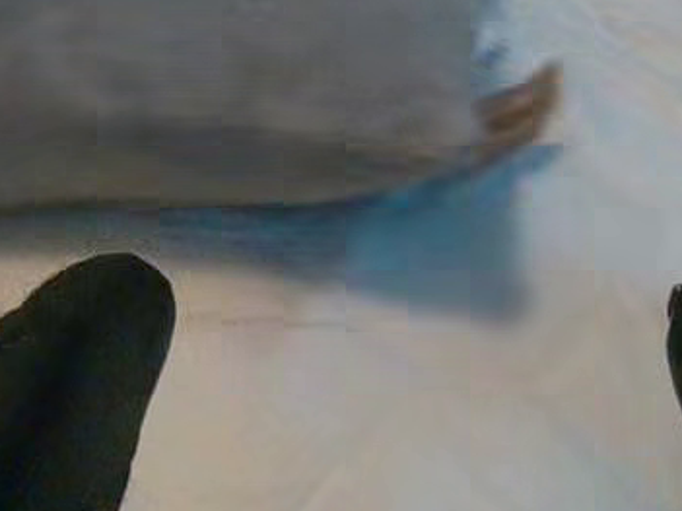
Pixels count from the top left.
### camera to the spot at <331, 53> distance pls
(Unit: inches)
~9.6 inches

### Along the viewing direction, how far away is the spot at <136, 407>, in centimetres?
~9.3 centimetres

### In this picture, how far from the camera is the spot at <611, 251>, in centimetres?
~31.5 centimetres

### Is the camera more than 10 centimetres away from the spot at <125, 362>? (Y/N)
N

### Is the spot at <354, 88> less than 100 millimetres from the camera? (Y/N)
N

